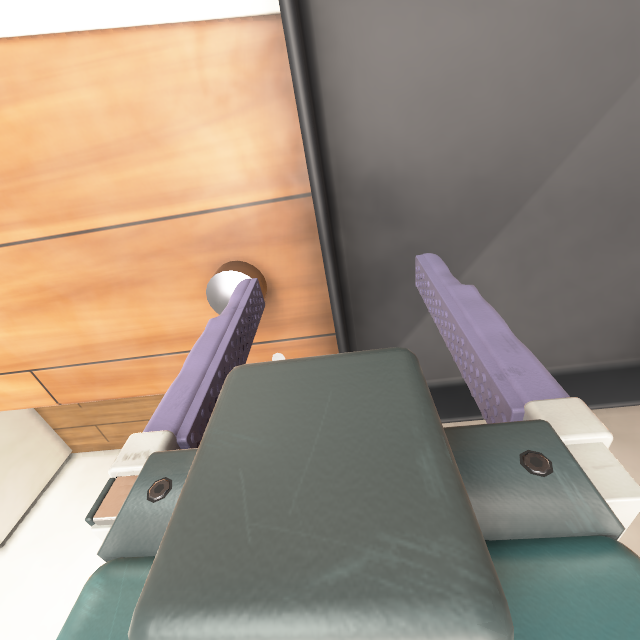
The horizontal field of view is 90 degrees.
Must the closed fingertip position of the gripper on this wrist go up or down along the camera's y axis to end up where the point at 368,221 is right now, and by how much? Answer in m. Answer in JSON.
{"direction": "up", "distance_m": 0.043}

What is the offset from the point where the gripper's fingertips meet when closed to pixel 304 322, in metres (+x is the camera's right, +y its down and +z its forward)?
(-0.021, 0.023, 0.088)

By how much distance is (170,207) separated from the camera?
20.9cm

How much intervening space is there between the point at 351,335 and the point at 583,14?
0.211 meters

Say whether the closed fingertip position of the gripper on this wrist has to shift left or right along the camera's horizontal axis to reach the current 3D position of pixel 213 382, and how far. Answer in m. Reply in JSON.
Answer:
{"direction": "left", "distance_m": 0.043}

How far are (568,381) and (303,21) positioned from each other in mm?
304

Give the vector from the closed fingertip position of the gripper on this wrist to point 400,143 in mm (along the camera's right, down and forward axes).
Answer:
(37, -80, 12)

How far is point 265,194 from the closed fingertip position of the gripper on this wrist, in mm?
82

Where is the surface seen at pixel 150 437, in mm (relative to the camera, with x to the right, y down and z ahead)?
(-43, 30, 81)

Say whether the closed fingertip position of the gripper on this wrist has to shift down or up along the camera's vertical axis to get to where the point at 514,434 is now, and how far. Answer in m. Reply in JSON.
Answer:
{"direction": "down", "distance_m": 0.041}

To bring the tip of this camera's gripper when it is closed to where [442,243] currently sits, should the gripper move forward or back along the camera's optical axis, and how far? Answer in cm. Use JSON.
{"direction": "forward", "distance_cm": 4.3}

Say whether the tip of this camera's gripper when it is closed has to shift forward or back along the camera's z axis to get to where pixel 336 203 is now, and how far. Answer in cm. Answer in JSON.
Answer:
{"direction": "forward", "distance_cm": 3.1}

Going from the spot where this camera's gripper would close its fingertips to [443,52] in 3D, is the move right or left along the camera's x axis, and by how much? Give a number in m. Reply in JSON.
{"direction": "right", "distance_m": 0.053}

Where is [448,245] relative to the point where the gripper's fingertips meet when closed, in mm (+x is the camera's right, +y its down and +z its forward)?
(77, -29, 44)

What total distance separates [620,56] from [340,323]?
0.195 metres

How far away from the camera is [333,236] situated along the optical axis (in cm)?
20.5

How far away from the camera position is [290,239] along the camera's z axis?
219mm

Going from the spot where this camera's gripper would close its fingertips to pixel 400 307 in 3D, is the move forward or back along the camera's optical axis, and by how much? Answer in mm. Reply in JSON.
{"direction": "forward", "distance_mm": 71}

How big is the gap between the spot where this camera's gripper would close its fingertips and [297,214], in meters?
0.069

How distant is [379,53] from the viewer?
0.158m
